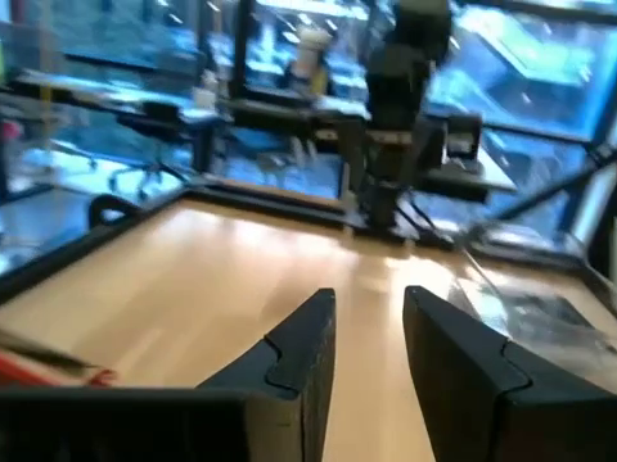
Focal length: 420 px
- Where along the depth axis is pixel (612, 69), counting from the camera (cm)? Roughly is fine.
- 293 cm.
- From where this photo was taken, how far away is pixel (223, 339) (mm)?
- 426 mm from the camera.
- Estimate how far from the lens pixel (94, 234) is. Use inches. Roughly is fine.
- Looks like 23 in.
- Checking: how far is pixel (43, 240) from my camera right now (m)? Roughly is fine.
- 2.41 m or so.
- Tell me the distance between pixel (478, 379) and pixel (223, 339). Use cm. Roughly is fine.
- It comes to 39 cm.
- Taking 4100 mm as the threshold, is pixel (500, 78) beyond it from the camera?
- No.
